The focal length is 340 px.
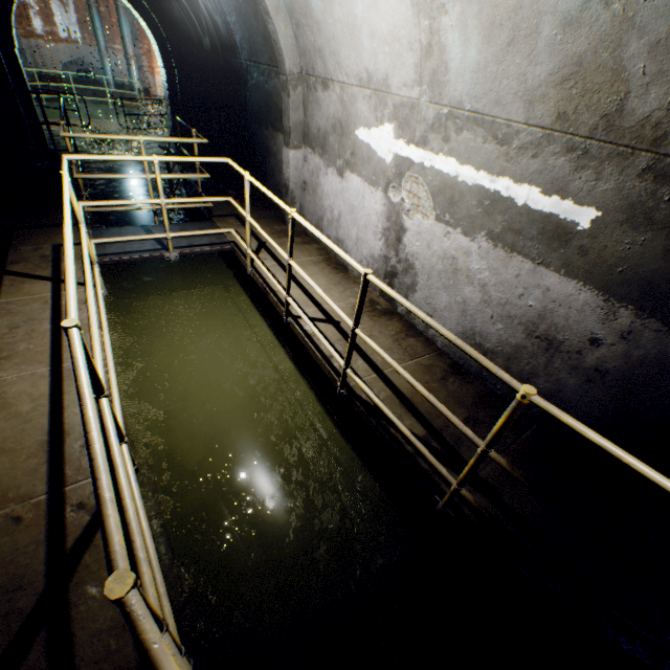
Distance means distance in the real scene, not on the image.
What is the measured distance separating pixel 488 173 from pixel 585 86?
84 centimetres

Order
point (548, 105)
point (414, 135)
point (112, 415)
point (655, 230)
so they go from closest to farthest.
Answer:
point (112, 415) < point (655, 230) < point (548, 105) < point (414, 135)

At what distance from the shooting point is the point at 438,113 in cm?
311

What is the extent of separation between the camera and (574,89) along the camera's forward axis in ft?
7.08

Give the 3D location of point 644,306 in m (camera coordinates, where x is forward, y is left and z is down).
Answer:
(2.31, -2.13, -0.20)

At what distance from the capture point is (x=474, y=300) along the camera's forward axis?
338cm

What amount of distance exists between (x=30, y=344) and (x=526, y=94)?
4608 millimetres

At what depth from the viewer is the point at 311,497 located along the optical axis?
335 centimetres

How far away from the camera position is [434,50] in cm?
284

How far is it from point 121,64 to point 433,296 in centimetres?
2525

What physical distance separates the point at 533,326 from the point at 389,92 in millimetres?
2786

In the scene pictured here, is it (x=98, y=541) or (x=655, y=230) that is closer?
(x=98, y=541)

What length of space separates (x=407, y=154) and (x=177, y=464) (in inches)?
159

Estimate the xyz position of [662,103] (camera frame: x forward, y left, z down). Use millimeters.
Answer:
(1870, -1826, -1294)

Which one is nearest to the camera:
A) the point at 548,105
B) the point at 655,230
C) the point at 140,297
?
the point at 655,230

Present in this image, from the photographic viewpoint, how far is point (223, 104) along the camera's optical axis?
798cm

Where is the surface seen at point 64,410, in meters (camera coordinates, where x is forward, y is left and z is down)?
(2.62, 2.12, 0.59)

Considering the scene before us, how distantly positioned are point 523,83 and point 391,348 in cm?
250

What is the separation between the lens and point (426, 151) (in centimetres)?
338

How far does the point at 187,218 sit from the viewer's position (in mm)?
7797

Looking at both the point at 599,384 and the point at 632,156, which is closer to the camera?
the point at 632,156

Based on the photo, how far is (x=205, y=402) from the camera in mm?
4062

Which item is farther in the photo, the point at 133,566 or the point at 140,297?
the point at 140,297
